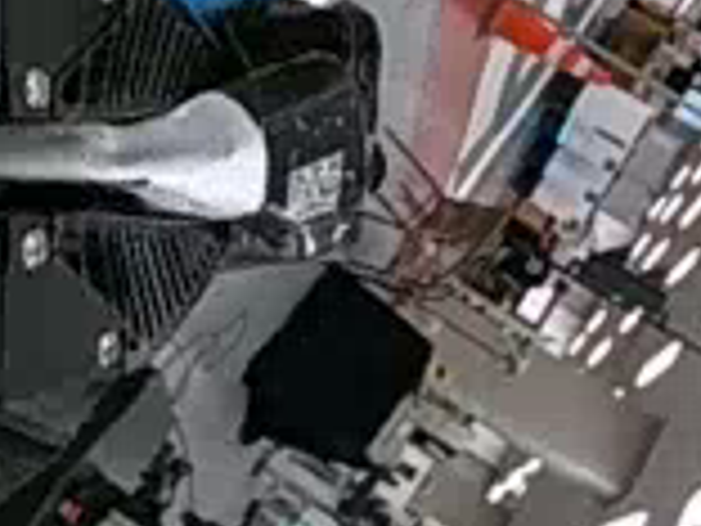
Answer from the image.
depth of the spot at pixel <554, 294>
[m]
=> approx. 8.477 m
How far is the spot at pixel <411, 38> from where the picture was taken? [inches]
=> approx. 159.8 in
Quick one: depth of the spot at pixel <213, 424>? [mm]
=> approx. 4853 mm
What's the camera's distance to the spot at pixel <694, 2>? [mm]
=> approx. 8786 mm
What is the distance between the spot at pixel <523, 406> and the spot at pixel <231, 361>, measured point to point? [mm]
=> approx. 3657 mm
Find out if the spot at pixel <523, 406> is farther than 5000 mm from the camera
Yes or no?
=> yes
